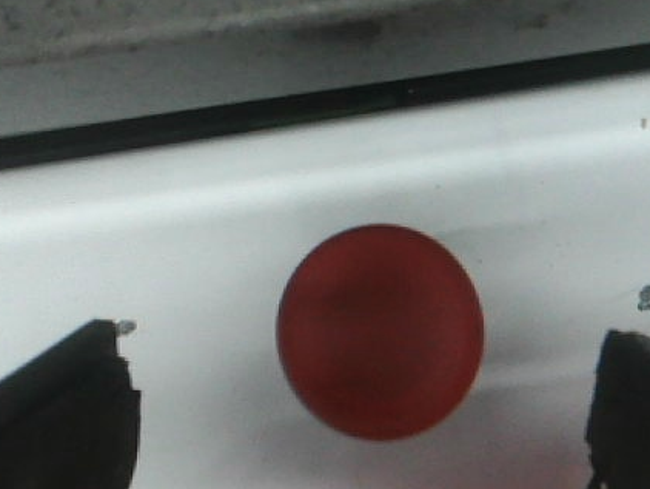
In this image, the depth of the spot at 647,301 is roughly 20.7 centimetres.
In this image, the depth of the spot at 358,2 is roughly 12.6 centimetres.
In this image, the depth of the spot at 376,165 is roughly 21.9 centimetres.
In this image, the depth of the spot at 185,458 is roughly 21.2 centimetres.
